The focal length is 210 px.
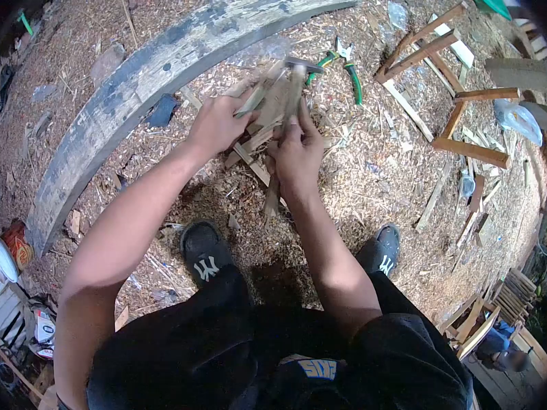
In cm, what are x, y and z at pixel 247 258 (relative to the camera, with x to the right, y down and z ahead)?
(-6.4, 12.9, 49.3)

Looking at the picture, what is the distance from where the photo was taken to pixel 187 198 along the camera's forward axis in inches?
16.80

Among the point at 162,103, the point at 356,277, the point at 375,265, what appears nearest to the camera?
the point at 356,277

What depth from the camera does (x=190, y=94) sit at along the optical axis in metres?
0.357

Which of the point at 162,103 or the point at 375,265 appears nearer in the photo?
the point at 162,103

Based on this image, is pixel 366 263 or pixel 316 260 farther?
pixel 366 263

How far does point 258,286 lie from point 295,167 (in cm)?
36.0

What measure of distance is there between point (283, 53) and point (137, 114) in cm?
31.0

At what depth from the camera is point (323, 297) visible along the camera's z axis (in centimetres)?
31.1

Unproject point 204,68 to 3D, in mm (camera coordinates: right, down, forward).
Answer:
(-134, -271, 334)

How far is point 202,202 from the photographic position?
436 mm

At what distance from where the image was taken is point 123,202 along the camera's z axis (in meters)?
0.205

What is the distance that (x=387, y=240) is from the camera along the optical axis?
47.6cm

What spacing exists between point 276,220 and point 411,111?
426 mm

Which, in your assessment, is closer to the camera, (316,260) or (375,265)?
(316,260)

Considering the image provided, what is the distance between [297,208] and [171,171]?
17.7cm

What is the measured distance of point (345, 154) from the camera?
423mm

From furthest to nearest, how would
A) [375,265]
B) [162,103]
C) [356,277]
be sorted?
[375,265] → [162,103] → [356,277]

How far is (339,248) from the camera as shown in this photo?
0.966 feet

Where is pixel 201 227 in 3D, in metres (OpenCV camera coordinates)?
(-0.160, 0.050, 0.447)

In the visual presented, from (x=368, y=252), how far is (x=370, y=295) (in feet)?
0.721

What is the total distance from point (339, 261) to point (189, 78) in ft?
1.394

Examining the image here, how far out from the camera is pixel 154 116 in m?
0.337
